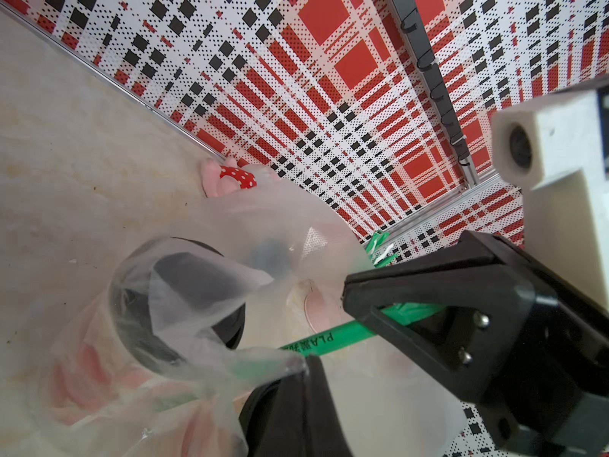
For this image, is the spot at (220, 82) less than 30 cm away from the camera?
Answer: nope
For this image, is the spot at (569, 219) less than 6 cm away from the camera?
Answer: nope
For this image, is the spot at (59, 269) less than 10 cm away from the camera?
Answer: nope
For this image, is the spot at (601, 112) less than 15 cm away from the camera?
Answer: yep
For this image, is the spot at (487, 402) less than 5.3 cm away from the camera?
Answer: nope
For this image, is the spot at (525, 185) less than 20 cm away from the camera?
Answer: yep
